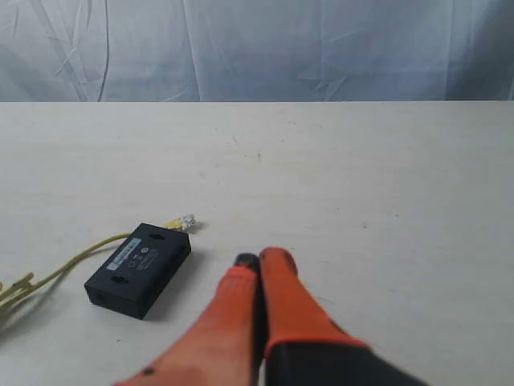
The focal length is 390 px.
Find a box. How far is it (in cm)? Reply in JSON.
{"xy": [137, 268], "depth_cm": 34.4}
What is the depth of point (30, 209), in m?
0.468
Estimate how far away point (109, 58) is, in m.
0.834
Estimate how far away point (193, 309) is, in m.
0.335
